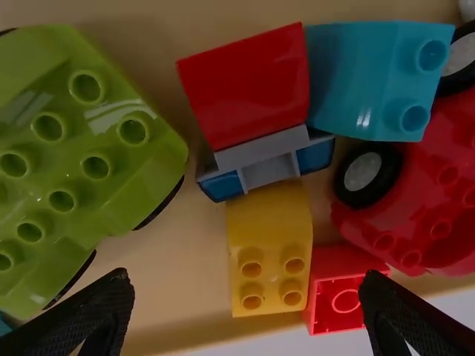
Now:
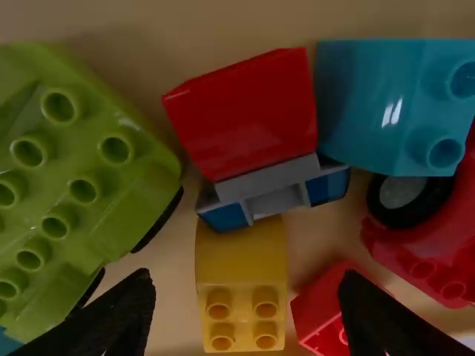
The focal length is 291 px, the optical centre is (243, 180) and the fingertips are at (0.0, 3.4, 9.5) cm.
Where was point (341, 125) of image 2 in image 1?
[327, 98]
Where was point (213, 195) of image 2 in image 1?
[211, 166]
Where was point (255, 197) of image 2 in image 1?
[251, 166]
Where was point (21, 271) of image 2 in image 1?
[19, 243]
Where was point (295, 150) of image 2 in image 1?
[289, 120]
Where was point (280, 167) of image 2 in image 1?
[274, 137]
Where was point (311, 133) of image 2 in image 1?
[304, 103]
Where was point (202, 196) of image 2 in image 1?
[200, 167]
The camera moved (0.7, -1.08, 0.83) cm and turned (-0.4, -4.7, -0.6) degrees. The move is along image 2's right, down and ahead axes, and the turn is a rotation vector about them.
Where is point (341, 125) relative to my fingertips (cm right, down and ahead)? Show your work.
In image 1: (327, 98)
Lens distortion: small
With the camera's turn undone = (327, 98) rotated by (0.4, 4.7, 0.6) degrees = (355, 95)
Parallax in y = 95 - 125 = -30 px
Pixels from centre = 95 - 180 = -85 px
Depth = (focal length · move down - pixels from centre · move ahead) / parallax = (291 · (-1.08) - (-85) · 0.83) / (-30) = (-314.28 - (-70.55)) / (-30) = -243.73 / (-30) = 8.1 cm
Right of the camera = (x - centre x) · depth / focal length = (341 - 243) · 8.1 / 291 = 2.7 cm
Down from the camera = (y - centre y) · depth / focal length = (125 - 180) · 8.1 / 291 = -1.5 cm
Offset = (right, down, depth) - fingertips = (2.7, -1.5, 8.1) - (0.0, 3.4, 9.5) = (2.7, -4.9, -1.4) cm
Between the fingers? no
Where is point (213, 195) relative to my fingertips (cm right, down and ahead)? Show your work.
In image 1: (211, 166)
Lens distortion: small
With the camera's turn undone = (211, 166) rotated by (0.4, 4.7, 0.6) degrees = (235, 164)
Parallax in y = 164 - 195 = -31 px
Pixels from centre = 164 - 180 = -16 px
Depth = (focal length · move down - pixels from centre · move ahead) / parallax = (291 · (-1.08) - (-16) · 0.83) / (-31) = (-314.28 - (-13.28)) / (-31) = -301 / (-31) = 9.7 cm
Right of the camera = (x - centre x) · depth / focal length = (213 - 243) · 9.7 / 291 = -1.0 cm
Down from the camera = (y - centre y) · depth / focal length = (195 - 180) · 9.7 / 291 = 0.5 cm
Offset = (right, down, depth) - fingertips = (-1.0, 0.5, 9.7) - (0.0, 3.4, 9.5) = (-1.0, -2.9, 0.2) cm
Between the fingers? no
